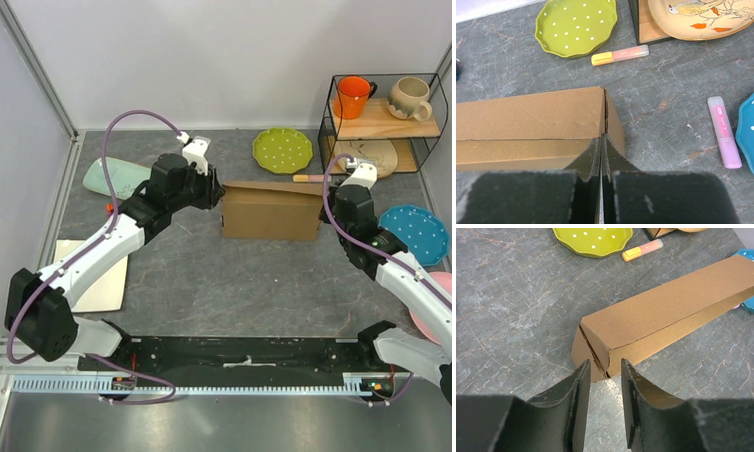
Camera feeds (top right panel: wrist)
Q: Is the gripper currently to the right of the pink marker @ (724, 132), so that it must move left?
A: No
Q: How far must the arm move sideways so the gripper is aligned with the green plate @ (576, 26) in meters? A rough figure will do. Use a full sentence.
A: The sideways correction needed to align the end effector with the green plate @ (576, 26) is 0.06m to the left.
Q: Moving forward 0.26m along where it's aimed, does the hand stay short of the green plate @ (576, 26)?
A: Yes
Q: Would the gripper still be short of the pink marker @ (724, 132) after advancing 0.2m in the direction it points?
A: No
